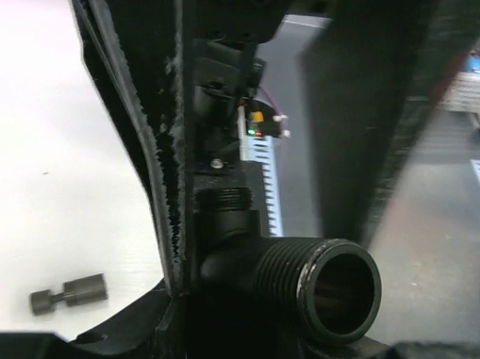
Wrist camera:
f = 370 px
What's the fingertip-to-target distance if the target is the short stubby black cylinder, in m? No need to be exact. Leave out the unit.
0.08
